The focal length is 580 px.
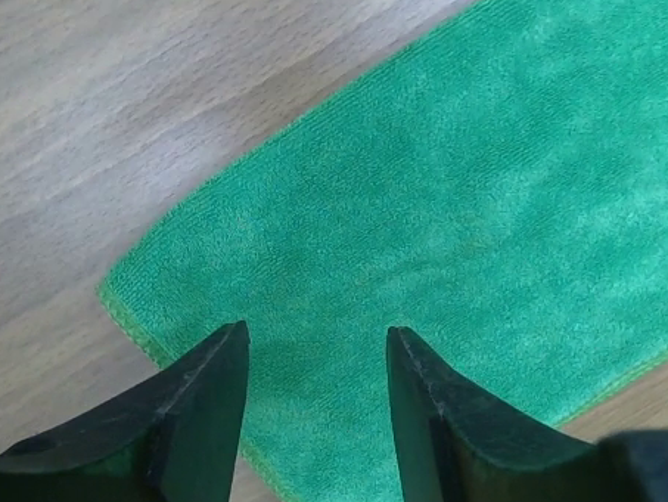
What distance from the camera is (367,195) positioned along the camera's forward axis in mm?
186

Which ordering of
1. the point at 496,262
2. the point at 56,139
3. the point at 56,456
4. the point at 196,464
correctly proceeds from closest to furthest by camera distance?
the point at 56,456 → the point at 196,464 → the point at 56,139 → the point at 496,262

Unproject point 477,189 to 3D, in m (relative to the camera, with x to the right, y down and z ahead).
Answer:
(0.047, -0.020, 0.190)

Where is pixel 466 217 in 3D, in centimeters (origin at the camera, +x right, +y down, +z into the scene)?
(4.4, -1.1, 19.2)

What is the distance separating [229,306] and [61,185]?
64 millimetres

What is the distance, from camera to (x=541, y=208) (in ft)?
0.637

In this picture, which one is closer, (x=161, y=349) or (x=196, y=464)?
(x=196, y=464)

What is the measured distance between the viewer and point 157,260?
18.1 centimetres

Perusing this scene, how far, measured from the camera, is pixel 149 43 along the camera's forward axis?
0.173 m

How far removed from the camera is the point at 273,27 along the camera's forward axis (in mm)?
177

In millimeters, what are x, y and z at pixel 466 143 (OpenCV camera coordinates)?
(43, -34, 187)

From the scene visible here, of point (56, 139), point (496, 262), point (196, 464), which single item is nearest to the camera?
point (196, 464)

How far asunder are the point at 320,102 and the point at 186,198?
0.052 m

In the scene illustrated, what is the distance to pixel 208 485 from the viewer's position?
0.355 ft

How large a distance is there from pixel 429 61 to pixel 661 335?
132 millimetres

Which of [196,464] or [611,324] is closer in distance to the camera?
[196,464]

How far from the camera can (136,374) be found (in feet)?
0.635

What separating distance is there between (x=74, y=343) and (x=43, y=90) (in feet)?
0.261

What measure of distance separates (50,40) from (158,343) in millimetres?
96

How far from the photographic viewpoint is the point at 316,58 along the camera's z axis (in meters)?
0.180

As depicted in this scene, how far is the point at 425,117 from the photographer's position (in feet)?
0.602

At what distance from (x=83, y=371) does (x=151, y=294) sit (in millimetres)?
38

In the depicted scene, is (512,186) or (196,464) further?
(512,186)
